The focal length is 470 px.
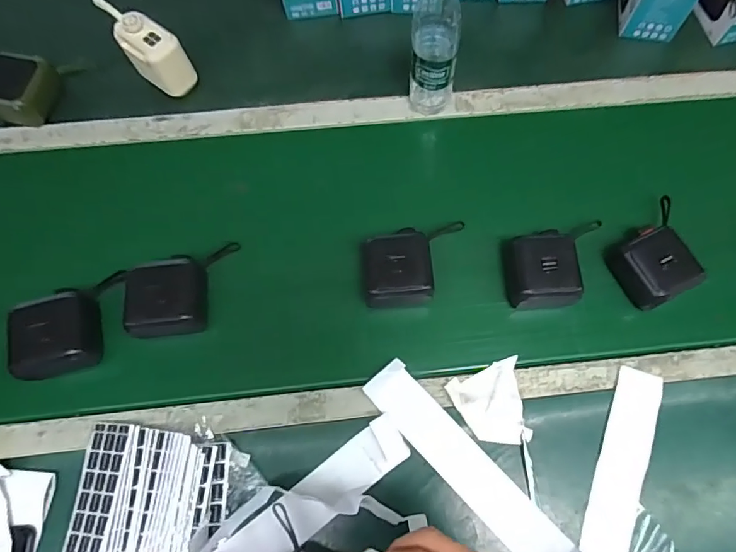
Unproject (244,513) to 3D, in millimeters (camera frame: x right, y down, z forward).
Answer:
(-132, 261, 531)

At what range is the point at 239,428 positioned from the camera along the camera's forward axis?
23.56 inches

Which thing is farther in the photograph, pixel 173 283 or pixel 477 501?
pixel 173 283

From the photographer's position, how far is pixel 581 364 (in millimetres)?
597

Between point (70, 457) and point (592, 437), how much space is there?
64.4 centimetres

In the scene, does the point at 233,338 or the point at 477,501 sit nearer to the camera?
the point at 477,501

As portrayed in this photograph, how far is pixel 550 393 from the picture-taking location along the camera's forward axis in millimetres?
586

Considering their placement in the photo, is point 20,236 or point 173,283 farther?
point 20,236

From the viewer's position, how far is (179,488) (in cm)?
56.9

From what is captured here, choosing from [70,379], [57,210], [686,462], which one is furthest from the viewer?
[57,210]

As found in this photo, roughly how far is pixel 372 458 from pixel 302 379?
0.143 meters

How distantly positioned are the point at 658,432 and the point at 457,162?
0.550 metres

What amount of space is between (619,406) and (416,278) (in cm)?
30.5

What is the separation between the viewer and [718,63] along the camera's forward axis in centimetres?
75.4

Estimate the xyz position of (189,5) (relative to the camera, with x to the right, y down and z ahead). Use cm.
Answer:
(-29.4, -45.3, 84.3)

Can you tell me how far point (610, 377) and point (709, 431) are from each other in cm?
13.6

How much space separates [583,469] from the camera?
55.1cm

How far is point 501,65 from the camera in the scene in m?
0.814

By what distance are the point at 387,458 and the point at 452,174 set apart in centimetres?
53.4

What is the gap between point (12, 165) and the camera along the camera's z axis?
2.503 ft

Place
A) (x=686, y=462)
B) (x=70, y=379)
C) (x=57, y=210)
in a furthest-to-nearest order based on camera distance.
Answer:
(x=57, y=210), (x=70, y=379), (x=686, y=462)

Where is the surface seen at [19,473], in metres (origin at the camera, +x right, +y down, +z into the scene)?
(-0.407, 0.234, 0.600)

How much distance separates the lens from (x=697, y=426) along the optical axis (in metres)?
0.555
